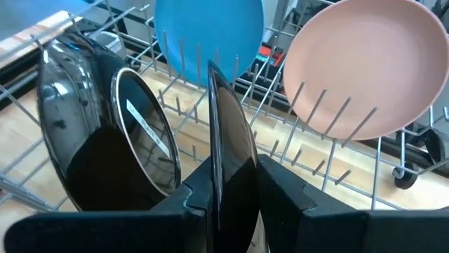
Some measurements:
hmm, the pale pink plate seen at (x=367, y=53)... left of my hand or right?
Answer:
right
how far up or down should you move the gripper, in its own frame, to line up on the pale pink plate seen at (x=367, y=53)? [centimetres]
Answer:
3.8 up
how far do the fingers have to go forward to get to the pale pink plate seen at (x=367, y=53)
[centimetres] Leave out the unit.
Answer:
22.7
